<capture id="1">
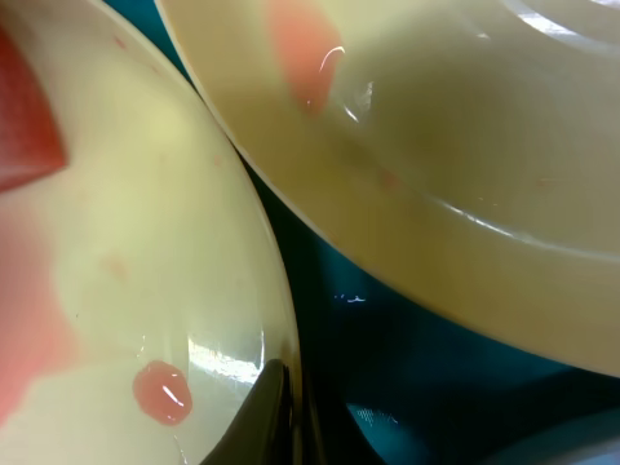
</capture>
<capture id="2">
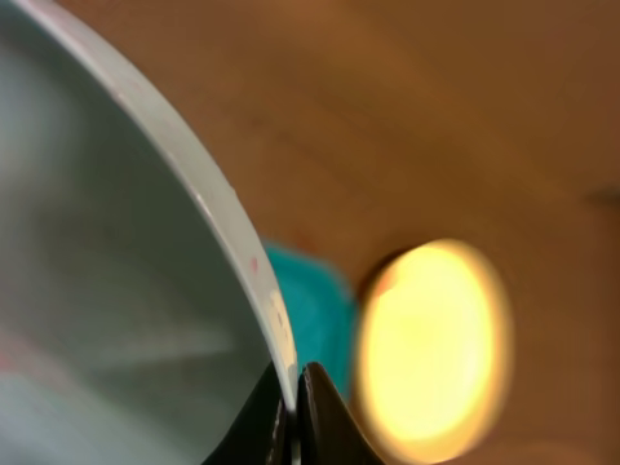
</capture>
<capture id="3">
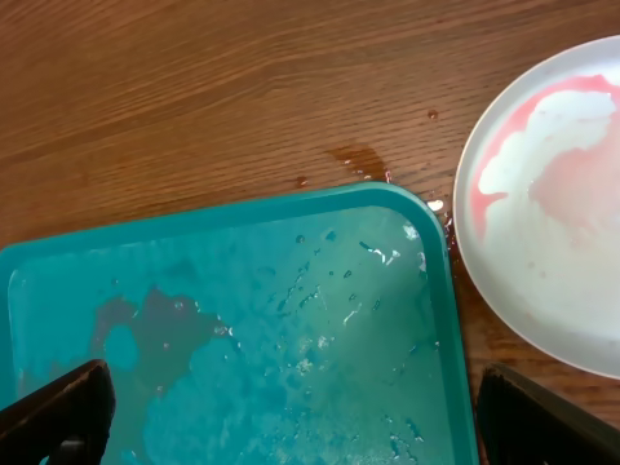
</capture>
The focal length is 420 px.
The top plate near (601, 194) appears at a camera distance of ten inches.
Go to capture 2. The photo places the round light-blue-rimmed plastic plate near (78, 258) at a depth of four inches.
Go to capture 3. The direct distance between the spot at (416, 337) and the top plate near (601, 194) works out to six inches.
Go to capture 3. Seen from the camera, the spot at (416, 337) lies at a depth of eleven inches.
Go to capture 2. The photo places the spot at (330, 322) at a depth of thirteen inches.
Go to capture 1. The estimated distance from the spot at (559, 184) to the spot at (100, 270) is four inches.
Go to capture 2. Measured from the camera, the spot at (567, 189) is twenty-three inches away.
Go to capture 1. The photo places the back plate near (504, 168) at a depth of three inches.
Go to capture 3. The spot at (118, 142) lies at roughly fourteen inches from the camera.
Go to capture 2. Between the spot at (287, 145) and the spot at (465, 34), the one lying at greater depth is the spot at (465, 34).
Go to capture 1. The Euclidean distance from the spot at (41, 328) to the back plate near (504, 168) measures five inches.
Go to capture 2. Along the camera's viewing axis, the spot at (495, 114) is twenty inches out.
